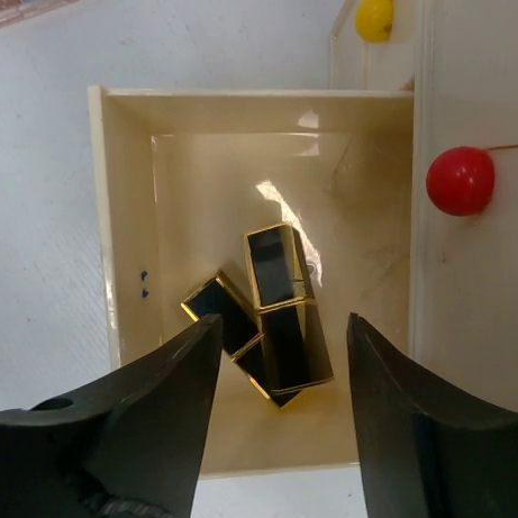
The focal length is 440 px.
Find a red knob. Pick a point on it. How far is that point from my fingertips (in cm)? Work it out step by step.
Where the fingertips would meet: at (283, 325), depth ≈ 14.9 cm
Red knob: at (459, 179), depth ≈ 11.8 cm
Ahead = object depth - fingertip depth = 11.8 - 14.9 = -3.1 cm
Right of the fingertips ≈ 4.8 cm
Down from the fingertips ≈ -4.3 cm
Straight-line distance = √(ahead² + right² + down²) = √((-3.1)² + 4.8² + (-4.3)²) = 7.2 cm
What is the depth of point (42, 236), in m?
0.295
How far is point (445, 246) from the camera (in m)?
0.148
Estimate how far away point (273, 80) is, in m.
0.303
